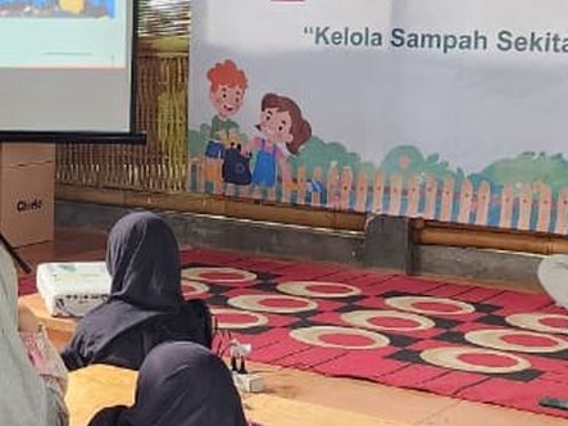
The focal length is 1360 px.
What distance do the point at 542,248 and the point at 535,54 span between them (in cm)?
84

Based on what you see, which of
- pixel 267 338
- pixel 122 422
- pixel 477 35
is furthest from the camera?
pixel 477 35

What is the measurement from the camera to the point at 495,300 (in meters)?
5.73

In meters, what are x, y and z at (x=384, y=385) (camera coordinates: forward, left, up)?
(4.45, -0.32, -0.55)

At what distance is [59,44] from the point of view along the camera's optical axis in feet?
18.3

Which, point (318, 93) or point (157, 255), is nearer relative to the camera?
point (157, 255)

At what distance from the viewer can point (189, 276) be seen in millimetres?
6083

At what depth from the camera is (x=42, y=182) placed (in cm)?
676

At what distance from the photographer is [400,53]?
6061 mm

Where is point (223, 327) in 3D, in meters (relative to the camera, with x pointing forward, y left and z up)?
(5.10, 0.23, -0.42)

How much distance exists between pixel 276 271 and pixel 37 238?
1307 millimetres

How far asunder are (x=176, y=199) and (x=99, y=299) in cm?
328

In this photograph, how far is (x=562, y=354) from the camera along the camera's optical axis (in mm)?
4897

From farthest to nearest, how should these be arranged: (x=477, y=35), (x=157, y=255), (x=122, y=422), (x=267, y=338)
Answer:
(x=477, y=35) > (x=267, y=338) > (x=157, y=255) > (x=122, y=422)

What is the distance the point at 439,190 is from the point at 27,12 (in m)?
1.96

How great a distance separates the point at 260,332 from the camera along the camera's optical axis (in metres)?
5.05

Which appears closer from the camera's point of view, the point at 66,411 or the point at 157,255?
the point at 66,411

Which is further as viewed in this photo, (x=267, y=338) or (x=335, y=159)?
(x=335, y=159)

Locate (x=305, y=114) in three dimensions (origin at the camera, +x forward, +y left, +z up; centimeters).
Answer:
(634, -10, 46)

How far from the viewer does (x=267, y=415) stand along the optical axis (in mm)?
2764

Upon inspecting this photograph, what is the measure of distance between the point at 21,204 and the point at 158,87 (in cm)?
89

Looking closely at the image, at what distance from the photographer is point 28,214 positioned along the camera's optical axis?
6.69 metres

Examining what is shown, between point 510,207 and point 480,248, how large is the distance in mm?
307
